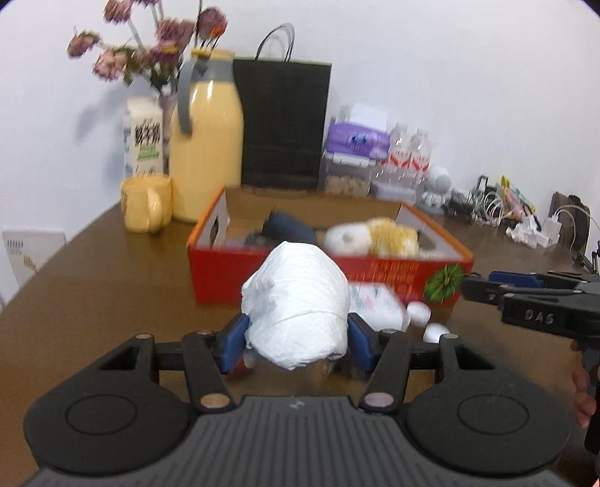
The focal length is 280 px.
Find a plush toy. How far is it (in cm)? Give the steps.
Location: (384, 239)
Endpoints: (324, 238), (417, 238)
Size in pixels = 417 − 324 = 93 px
True size ≈ 13.0 cm
Depth = focal length × true size ÷ size in pixels = 280 × 13.0 ÷ 93 = 39.1 cm
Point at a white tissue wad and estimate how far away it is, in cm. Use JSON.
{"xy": [296, 300], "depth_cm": 12.8}
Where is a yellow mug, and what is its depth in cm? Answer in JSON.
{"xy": [146, 196], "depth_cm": 40.0}
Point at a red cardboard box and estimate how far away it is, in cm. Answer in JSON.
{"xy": [221, 264], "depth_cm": 26.1}
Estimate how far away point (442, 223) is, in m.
0.650
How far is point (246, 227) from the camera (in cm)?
47.4
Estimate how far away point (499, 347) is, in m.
0.257
